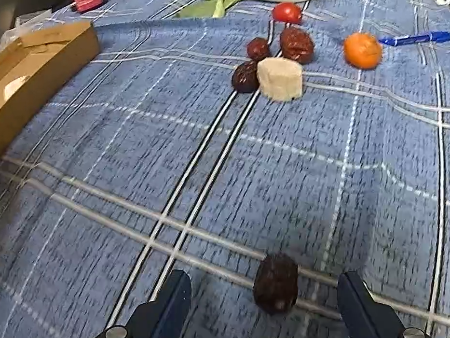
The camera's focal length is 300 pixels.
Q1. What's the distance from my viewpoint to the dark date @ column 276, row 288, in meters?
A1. 0.120 meters

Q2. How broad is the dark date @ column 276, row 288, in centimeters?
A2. 1.9 centimeters

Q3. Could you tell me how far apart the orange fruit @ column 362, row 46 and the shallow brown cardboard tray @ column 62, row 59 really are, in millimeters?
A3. 282 millimeters

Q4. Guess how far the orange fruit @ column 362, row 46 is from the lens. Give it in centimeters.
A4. 20.7 centimeters

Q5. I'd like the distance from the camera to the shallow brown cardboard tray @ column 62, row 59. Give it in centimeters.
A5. 22.3 centimeters

